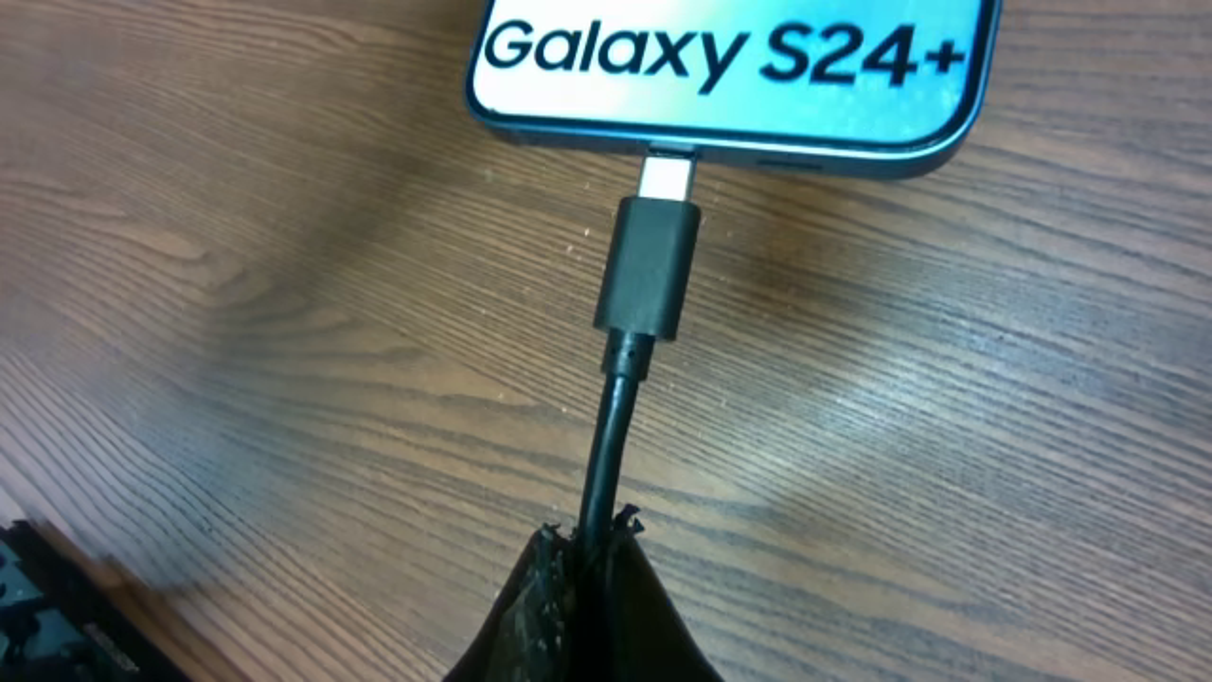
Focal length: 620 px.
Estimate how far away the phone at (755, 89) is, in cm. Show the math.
Physical size ~ 7.4 cm
Endpoints: (466, 89), (983, 89)
Apparent size = 983 - 466 = 517 px
Depth = focal length * physical size / apparent size = 620 * 7.4 / 517 = 8.9 cm
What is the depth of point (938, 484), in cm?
21.1
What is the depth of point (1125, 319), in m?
0.201
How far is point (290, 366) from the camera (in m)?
0.333
